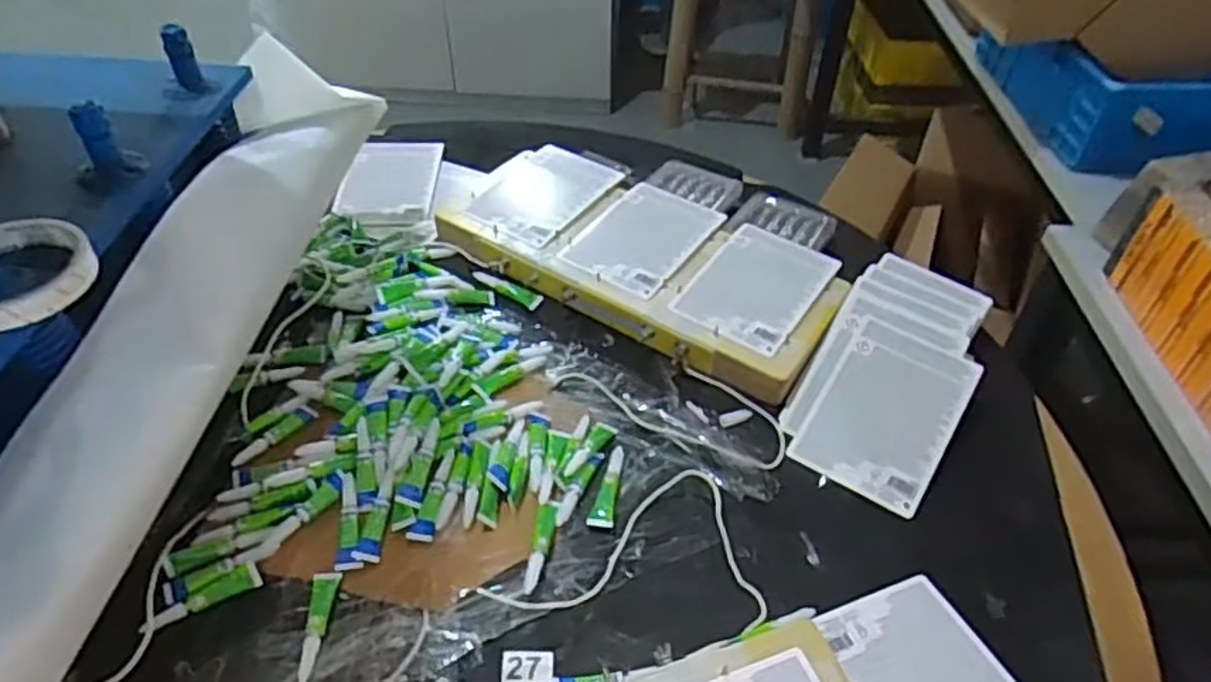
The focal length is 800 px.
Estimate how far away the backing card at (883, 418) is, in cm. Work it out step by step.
Endpoints: (915, 340), (843, 487)
Actual size ~ 14.7 cm
Apparent size = sqrt((915 - 843)**2 + (487 - 340)**2) = 164 px
Distance from the camera = focal length * actual size / apparent size = 800 * 14.7 / 164 = 71.7 cm
